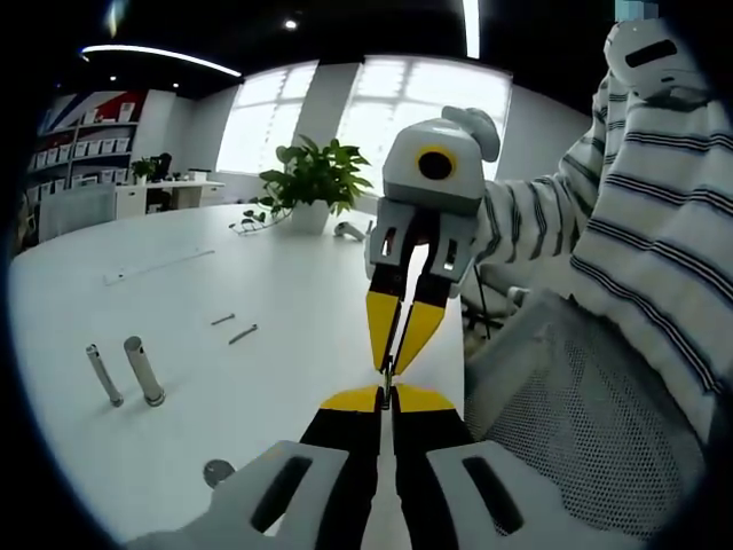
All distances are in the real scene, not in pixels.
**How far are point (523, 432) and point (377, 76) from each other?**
approximately 315.3 centimetres

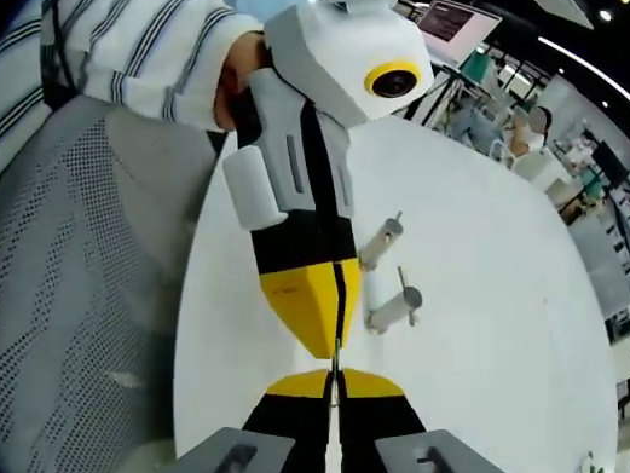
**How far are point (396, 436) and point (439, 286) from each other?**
approximately 26.6 centimetres

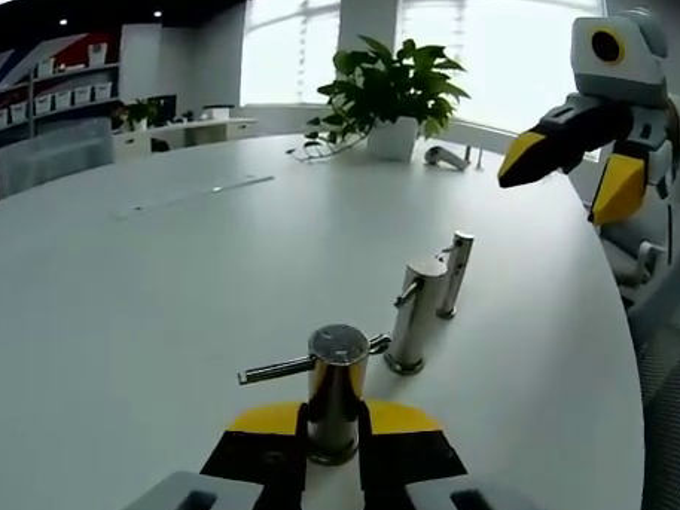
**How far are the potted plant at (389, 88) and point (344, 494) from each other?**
approximately 82.5 centimetres

